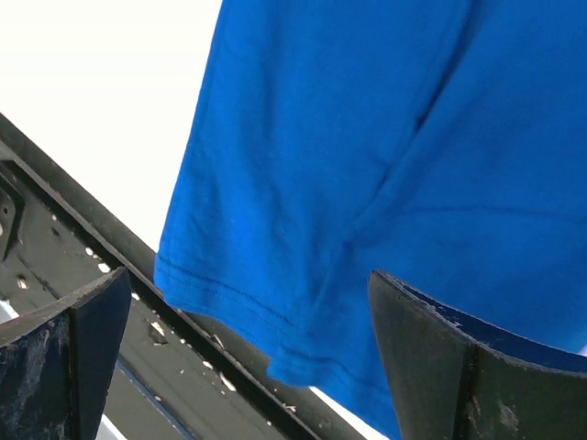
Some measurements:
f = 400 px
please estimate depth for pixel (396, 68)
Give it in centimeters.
I'd estimate 18.3cm.
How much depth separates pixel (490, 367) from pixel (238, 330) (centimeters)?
by 16.5cm
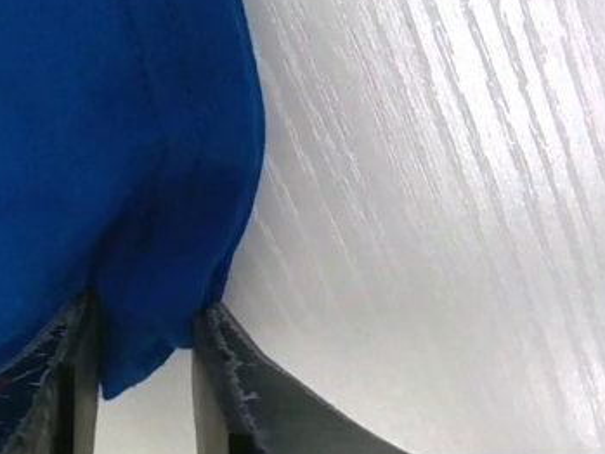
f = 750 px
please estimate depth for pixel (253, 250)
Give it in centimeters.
I'd estimate 14.4cm.
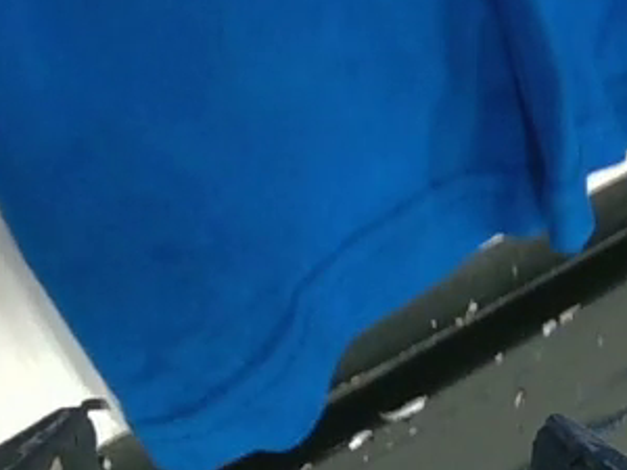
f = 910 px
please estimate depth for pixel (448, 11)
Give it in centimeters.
I'd estimate 20.2cm.
